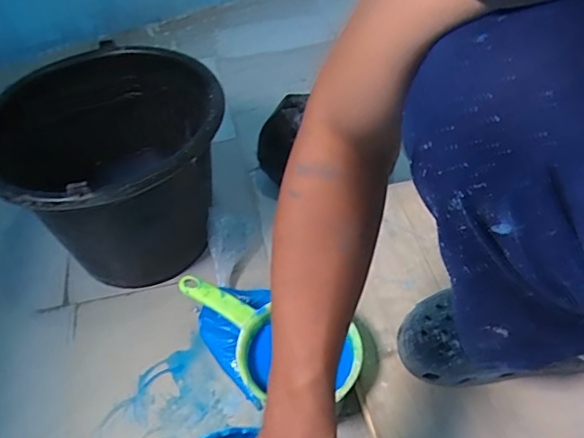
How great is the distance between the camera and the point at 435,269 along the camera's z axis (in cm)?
68.3

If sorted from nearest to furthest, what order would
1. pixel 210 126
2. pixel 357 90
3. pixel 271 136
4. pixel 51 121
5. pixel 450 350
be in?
1. pixel 357 90
2. pixel 450 350
3. pixel 210 126
4. pixel 51 121
5. pixel 271 136

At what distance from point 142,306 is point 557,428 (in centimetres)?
55.3

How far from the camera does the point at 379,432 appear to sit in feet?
1.787

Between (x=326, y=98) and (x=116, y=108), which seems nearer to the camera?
(x=326, y=98)

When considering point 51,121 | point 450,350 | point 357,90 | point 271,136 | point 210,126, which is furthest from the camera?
point 271,136

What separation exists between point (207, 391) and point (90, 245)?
0.823 feet

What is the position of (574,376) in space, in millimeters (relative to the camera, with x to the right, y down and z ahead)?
(310, 173, 576)

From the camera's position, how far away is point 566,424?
54.7cm

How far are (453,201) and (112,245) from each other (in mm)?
503

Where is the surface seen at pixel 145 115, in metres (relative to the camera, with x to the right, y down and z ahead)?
(-0.250, -0.176, 0.837)

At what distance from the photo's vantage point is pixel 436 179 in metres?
0.285

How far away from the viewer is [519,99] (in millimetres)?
228

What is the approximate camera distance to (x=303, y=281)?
0.365 m

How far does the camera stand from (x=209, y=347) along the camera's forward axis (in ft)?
2.238

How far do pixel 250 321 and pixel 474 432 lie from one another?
0.874 ft

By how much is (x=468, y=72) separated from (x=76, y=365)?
2.128ft

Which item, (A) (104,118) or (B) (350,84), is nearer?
(B) (350,84)

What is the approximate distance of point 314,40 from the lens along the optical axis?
1.243m

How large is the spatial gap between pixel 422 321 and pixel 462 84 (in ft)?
1.239

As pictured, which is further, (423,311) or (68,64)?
(68,64)

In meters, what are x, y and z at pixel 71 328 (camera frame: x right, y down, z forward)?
(-0.328, 0.163, 0.729)

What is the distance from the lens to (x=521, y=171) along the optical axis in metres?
0.246
